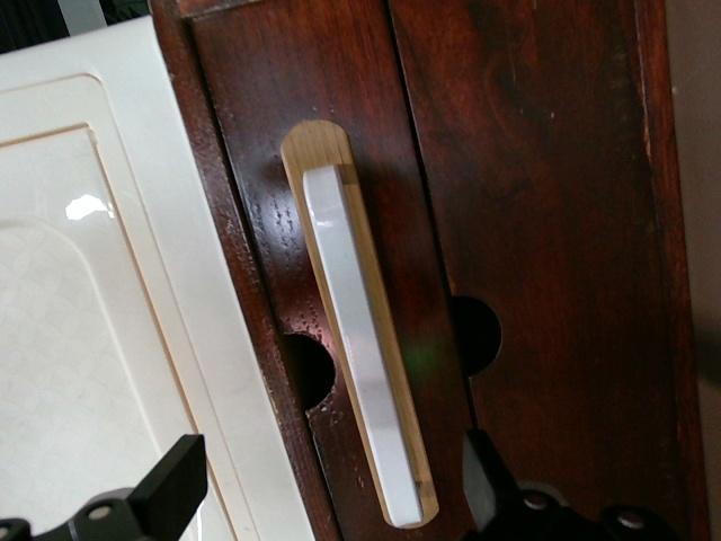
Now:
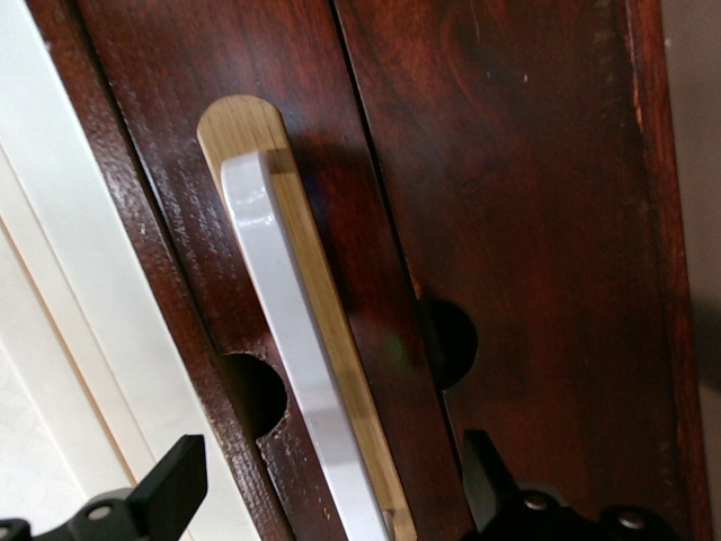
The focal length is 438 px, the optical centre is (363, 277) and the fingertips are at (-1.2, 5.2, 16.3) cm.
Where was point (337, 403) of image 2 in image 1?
[384, 376]
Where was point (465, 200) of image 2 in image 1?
[497, 213]
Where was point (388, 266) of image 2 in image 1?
[428, 266]
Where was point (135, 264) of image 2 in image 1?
[220, 253]
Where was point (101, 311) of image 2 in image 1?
[188, 291]
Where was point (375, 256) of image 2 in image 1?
[418, 257]
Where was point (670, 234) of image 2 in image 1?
[674, 252]
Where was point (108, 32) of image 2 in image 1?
[217, 66]
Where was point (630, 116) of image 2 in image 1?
[640, 150]
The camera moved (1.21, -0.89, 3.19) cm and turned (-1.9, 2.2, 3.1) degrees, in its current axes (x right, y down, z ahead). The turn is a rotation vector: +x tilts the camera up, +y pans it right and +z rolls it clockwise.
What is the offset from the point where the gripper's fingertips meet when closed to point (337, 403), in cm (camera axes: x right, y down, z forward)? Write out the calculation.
In image 1: (384, 376)
Lens distortion: small
With the camera's turn undone = (384, 376) rotated by (1.9, -2.2, -3.1) degrees = (372, 360)
Parallax in y = 360 - 403 = -43 px
Pixels from centre = 360 - 277 = 83 px
Depth = (focal length · move down - pixels from centre · move ahead) / parallax = (438 · (-0.89) - 83 · 3.19) / (-43) = (-389.82 - 264.77) / (-43) = -654.59 / (-43) = 15.2 cm
Right of the camera = (x - centre x) · depth / focal length = (337 - 363) · 15.2 / 438 = -0.9 cm
Down from the camera = (y - centre y) · depth / focal length = (403 - 277) · 15.2 / 438 = 4.4 cm
From the fingertips = (right, down, depth) - fingertips = (-0.9, 4.4, 15.2) - (-1.2, 5.2, 16.3) = (0.3, -0.8, -1.1) cm
Between the fingers? maybe
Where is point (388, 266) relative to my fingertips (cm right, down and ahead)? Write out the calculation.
In image 1: (428, 266)
Lens distortion: small
With the camera's turn undone = (428, 266) rotated by (1.9, -2.2, -3.1) degrees = (410, 249)
Parallax in x = 410 - 388 = 22 px
Pixels from centre = 410 - 363 = 47 px
Depth = (focal length · move right - pixels from centre · move ahead) / parallax = (438 · 1.21 - 47 · 3.19) / 22 = (529.98 - 149.93) / 22 = 380.05 / 22 = 17.3 cm
Right of the camera = (x - centre x) · depth / focal length = (388 - 363) · 17.3 / 438 = 1.0 cm
Down from the camera = (y - centre y) · depth / focal length = (266 - 277) · 17.3 / 438 = -0.4 cm
From the fingertips = (right, down, depth) - fingertips = (1.0, -0.4, 17.3) - (-1.2, 5.2, 16.3) = (2.2, -5.6, 1.0) cm
Between the fingers? no
